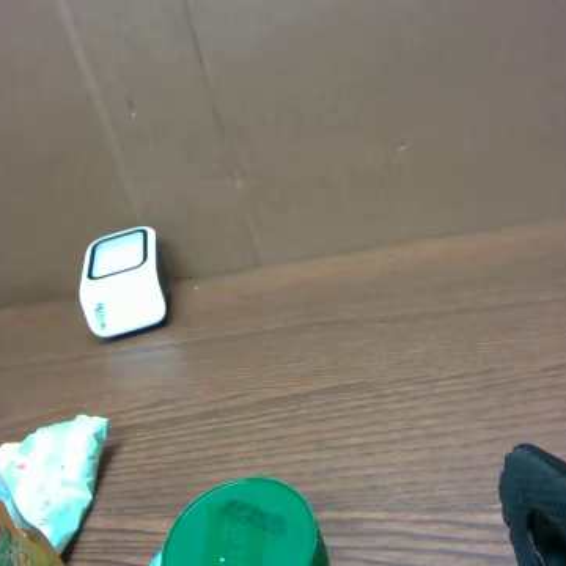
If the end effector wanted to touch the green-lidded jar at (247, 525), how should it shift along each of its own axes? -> left 0.2in, then down 4.2in, then forward 3.0in
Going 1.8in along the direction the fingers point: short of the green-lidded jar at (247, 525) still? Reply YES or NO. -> YES
